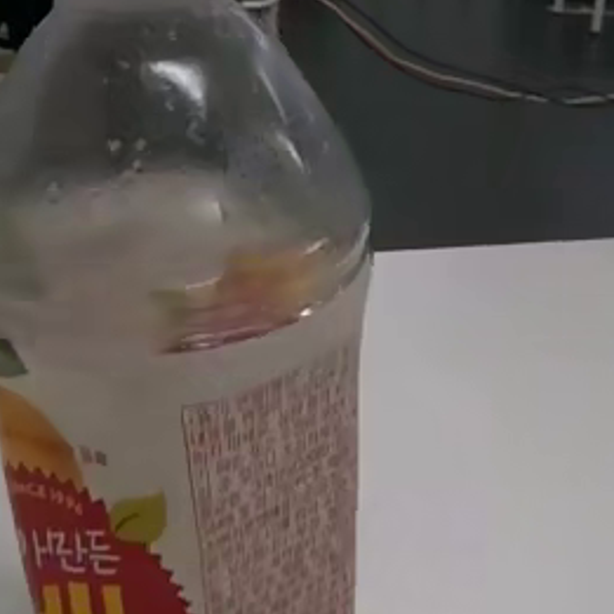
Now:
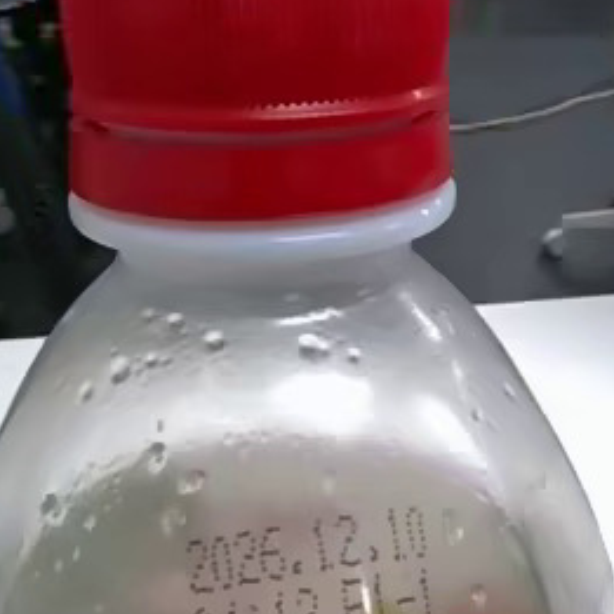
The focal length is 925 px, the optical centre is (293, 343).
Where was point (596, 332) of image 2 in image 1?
out of view
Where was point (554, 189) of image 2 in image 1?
out of view
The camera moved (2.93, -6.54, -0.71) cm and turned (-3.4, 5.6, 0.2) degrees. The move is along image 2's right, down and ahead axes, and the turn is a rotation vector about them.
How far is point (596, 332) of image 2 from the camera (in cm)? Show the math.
Same point in image 1: out of view, so can't triangulate
Estimated depth ≈ 48.7 cm
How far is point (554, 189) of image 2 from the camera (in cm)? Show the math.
Same point in image 1: out of view, so can't triangulate
Estimated depth ≈ 269.9 cm
